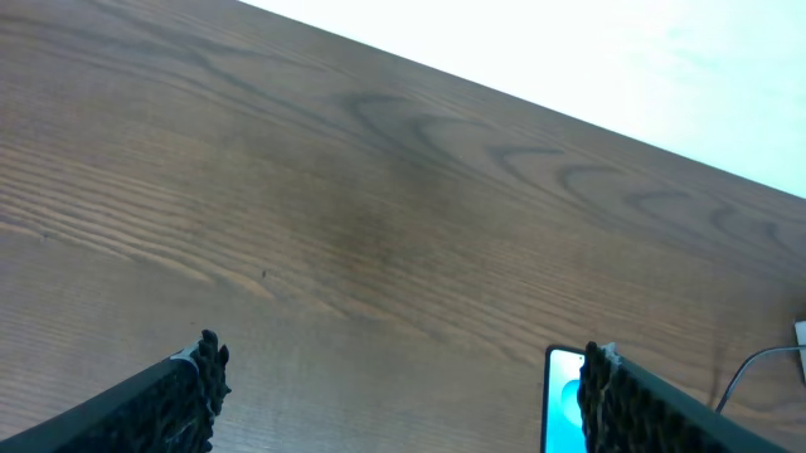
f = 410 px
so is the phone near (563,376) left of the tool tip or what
No
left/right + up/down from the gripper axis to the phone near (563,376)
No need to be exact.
Go 17 centimeters to the right and 26 centimeters down.
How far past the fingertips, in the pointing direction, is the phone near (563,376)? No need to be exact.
25 centimeters along the approach axis.
